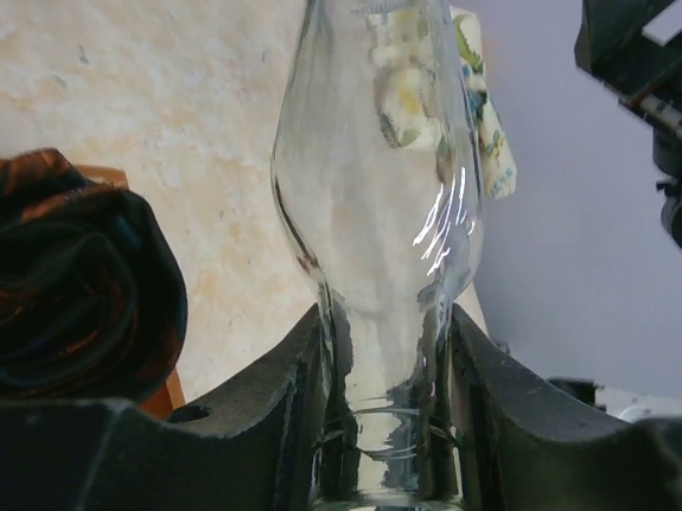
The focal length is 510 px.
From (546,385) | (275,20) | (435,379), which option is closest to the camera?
(546,385)

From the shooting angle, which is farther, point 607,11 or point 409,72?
point 607,11

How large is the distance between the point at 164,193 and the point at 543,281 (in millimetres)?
675

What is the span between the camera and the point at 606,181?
0.757 metres

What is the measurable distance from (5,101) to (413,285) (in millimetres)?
223

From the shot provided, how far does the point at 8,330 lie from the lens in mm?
161

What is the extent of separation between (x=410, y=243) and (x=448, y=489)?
0.162 feet

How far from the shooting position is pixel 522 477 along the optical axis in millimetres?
59

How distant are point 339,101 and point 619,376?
827 mm

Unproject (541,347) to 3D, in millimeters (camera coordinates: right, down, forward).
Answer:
(334, 154, 828)

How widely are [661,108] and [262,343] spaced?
32.7cm

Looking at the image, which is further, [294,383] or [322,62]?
[322,62]

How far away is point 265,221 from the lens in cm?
38.0

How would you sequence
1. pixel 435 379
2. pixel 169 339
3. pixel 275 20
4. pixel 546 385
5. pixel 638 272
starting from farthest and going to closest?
pixel 638 272, pixel 275 20, pixel 169 339, pixel 435 379, pixel 546 385

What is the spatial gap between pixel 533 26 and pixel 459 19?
12.7 centimetres

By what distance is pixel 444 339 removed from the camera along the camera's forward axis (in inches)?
4.46

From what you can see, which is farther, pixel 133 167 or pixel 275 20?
pixel 275 20

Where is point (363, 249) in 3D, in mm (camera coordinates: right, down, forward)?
(5, -1, 109)

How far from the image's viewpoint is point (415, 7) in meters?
0.113

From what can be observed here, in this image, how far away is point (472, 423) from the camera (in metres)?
0.092

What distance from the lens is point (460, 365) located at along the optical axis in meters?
0.104

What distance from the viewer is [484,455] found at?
0.081 metres

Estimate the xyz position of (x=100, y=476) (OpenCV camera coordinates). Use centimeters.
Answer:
(-1.6, 1.5, 3.6)
